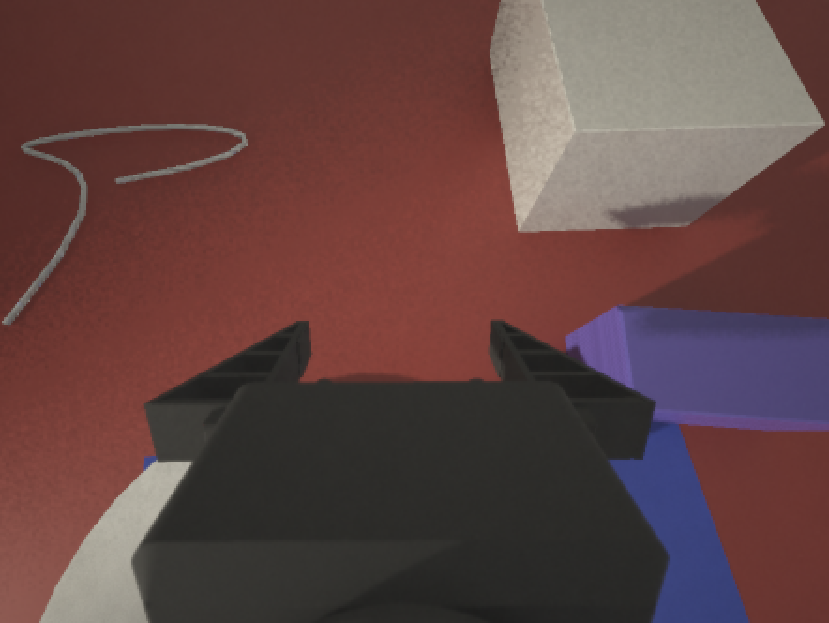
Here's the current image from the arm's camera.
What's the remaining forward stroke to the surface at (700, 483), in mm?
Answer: Around 27mm to go.
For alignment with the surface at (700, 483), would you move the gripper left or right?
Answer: My answer: right.
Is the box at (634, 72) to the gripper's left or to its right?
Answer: I'm going with right.
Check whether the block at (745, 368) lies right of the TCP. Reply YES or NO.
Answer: YES.
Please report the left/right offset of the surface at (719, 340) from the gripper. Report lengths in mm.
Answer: 133mm to the right, roughly.
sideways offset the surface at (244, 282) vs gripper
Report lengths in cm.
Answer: My estimate is 10cm to the left.
